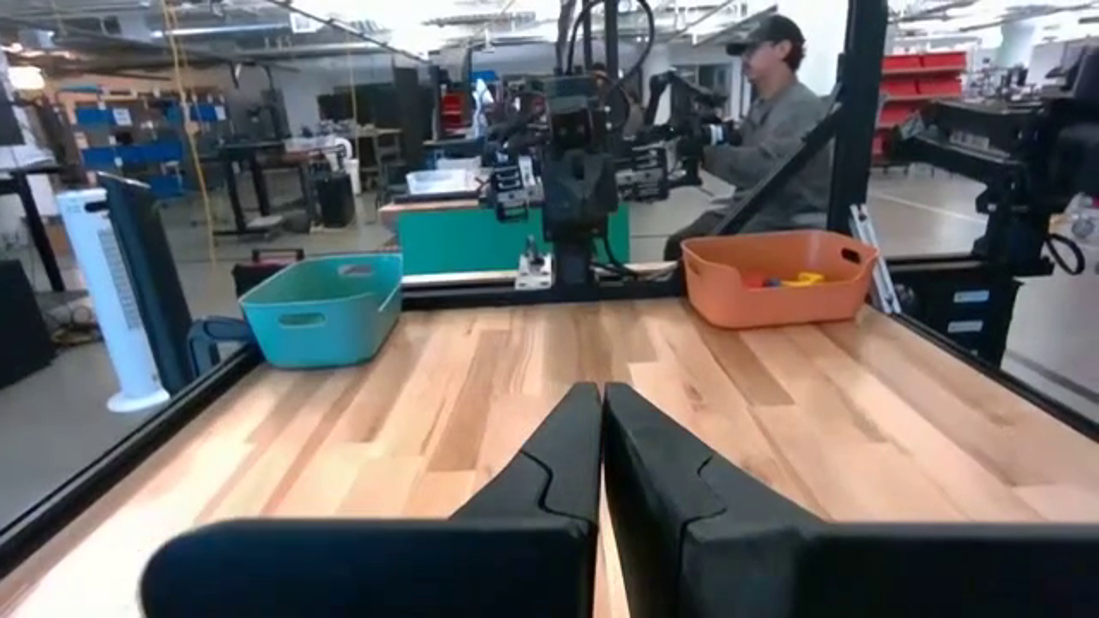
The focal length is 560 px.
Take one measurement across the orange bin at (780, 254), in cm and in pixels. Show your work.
True size ≈ 20.2 cm
Edge pixels: (686, 285), (871, 272)
Size in the image = √((871 − 686)² + (285 − 272)²) = 185 px
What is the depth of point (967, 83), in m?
3.730
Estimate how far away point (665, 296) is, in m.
0.762
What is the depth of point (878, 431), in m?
0.426
